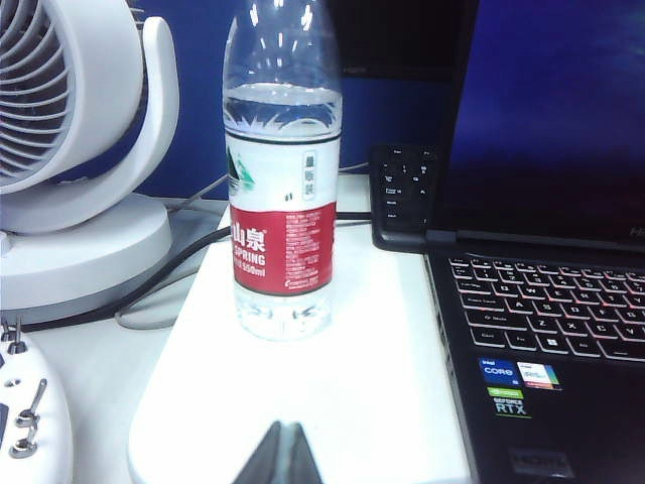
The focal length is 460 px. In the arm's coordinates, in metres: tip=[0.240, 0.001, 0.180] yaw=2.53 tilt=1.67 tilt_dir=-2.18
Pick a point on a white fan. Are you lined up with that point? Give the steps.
White fan: pixel (71, 152)
Spot straight below the gripper: below the picture
Gap right in the picture ≈ -0.179 m
Gap up in the picture ≈ 0.255 m
Picture right, in the arm's axes = (cos(yaw), sin(yaw)) = (cos(2.53), sin(2.53)) = (-0.819, 0.574)
Picture up, in the arm's axes = (-sin(yaw), cos(yaw)) = (-0.574, -0.819)
Move = gap right × picture right + gap up × picture up = -0.179 × (-0.819, 0.574) + 0.255 × (-0.574, -0.819) = (0.000, -0.312) m
New position = tip + move = (0.240, 0.001) + (0.000, -0.312) = (0.240, -0.311) m
Distance to move = √(0.000² + (-0.312)²) = 0.312 m
Lined up (within 0.02 m)? 0.312 ≥ 0.02, so no
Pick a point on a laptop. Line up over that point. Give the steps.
Laptop: pixel (544, 333)
Spot straight below the gripper: below the picture
Gap right in the picture ≈ 0.138 m
Gap up in the picture ≈ 0.163 m
Picture right, in the arm's axes = (cos(yaw), sin(yaw)) = (cos(2.53), sin(2.53)) = (-0.819, 0.574)
Picture up, in the arm's axes = (-sin(yaw), cos(yaw)) = (-0.574, -0.819)
Move = gap right × picture right + gap up × picture up = 0.138 × (-0.819, 0.574) + 0.163 × (-0.574, -0.819) = (-0.207, -0.054) m
New position = tip + move = (0.240, 0.001) + (-0.207, -0.054) = (0.033, -0.053) m
Distance to move = √((-0.207)² + (-0.054)²) = 0.214 m
Lined up already (within 0.02 m)? 0.214 ≥ 0.02, so no
